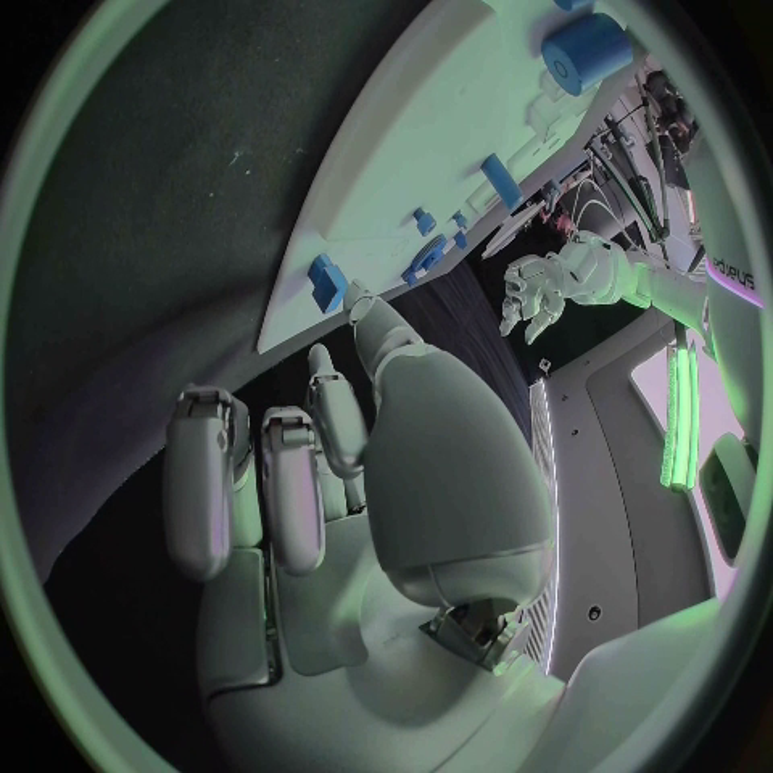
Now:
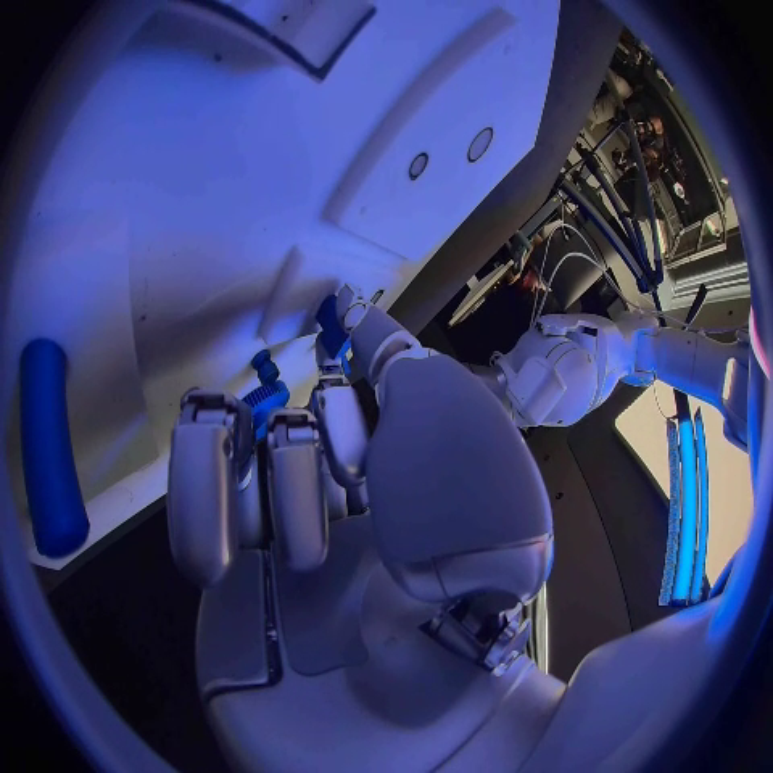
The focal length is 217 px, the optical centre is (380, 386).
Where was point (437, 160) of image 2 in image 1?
[539, 152]
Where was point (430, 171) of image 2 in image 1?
[536, 155]
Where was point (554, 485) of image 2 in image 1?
[571, 422]
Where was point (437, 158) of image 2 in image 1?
[540, 151]
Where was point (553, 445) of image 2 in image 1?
[571, 387]
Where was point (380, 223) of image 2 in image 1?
[517, 170]
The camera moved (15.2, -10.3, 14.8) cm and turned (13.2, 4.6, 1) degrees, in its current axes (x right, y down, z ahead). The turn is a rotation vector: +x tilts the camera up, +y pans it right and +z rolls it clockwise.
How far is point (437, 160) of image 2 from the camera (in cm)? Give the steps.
In image 1: (539, 152)
Lens distortion: too large to triangulate
Depth by eye ≈ 8.4 cm
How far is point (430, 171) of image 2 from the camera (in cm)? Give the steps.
In image 1: (536, 155)
Lens distortion: too large to triangulate
Depth by eye ≈ 8.9 cm
